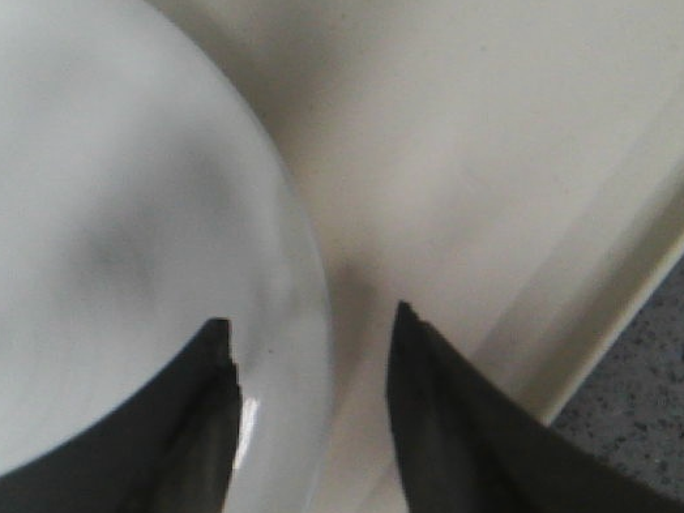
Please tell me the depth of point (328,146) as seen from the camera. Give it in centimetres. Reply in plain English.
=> Maybe 14.8 centimetres.
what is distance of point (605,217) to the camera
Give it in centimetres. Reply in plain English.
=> Maybe 15.3 centimetres.
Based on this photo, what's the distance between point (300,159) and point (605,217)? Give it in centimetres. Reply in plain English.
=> About 7.3 centimetres, straight-line.
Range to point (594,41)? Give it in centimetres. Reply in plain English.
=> 15.0 centimetres, roughly.
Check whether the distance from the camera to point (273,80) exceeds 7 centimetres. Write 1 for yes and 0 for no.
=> 1
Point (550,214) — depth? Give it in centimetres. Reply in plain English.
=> Its depth is about 15.4 centimetres.
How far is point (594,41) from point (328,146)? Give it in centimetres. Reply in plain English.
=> About 6.7 centimetres, straight-line.
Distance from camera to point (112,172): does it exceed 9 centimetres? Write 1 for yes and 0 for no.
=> 1
